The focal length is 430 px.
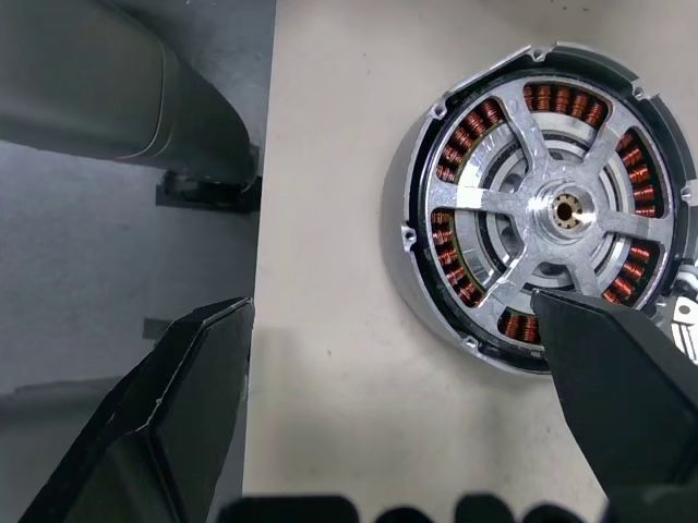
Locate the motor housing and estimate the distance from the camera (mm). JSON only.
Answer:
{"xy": [443, 234], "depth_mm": 117}

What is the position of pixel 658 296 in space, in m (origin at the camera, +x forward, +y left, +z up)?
(0.127, -0.093, -0.010)

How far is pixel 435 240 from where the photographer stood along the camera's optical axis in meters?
0.117

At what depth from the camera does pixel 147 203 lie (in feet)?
2.574

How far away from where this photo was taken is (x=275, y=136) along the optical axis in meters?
0.130

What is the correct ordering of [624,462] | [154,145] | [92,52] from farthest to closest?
[154,145], [92,52], [624,462]

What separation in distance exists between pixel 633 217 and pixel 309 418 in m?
0.113

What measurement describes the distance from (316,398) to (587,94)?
0.122 metres

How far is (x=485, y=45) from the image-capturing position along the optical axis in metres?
0.142

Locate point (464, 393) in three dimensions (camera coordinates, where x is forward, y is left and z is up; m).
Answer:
(0.139, -0.039, -0.042)

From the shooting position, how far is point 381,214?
5.39 inches

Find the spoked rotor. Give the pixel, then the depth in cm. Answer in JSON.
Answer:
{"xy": [566, 207], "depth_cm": 11.7}

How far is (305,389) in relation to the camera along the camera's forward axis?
0.434 feet

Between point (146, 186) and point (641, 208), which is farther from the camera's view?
point (146, 186)

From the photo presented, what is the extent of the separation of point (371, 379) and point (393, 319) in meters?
0.020

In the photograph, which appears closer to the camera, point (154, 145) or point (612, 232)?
point (612, 232)

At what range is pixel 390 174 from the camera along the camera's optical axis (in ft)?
0.431

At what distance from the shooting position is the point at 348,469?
13.5 centimetres

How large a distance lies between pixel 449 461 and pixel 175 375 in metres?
0.106
